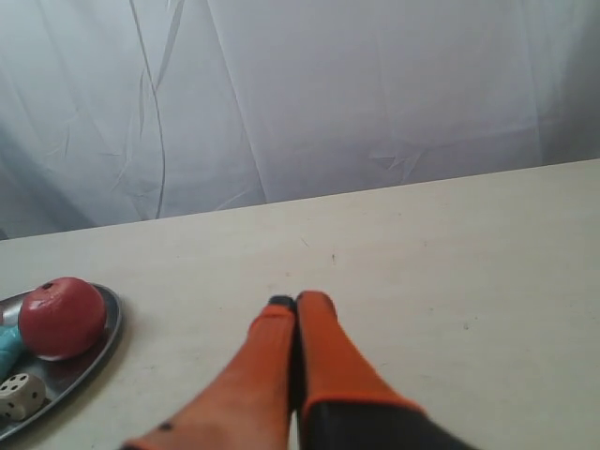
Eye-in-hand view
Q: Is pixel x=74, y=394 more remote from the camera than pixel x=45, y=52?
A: no
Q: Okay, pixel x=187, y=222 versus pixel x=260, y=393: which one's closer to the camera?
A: pixel x=260, y=393
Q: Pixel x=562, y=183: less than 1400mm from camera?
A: yes
